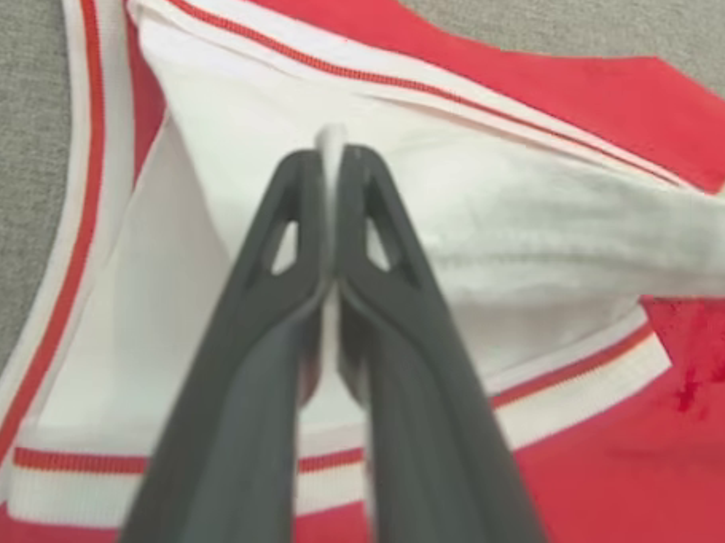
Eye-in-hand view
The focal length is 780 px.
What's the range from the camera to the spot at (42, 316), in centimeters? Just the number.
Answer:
16.4
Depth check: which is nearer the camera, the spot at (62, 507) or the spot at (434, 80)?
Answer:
spot at (62, 507)
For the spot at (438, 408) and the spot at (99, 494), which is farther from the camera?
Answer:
spot at (99, 494)
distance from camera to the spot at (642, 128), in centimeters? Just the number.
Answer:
25.3
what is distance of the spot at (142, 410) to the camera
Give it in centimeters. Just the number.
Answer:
15.6
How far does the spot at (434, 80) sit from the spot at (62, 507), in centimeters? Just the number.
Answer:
13.6
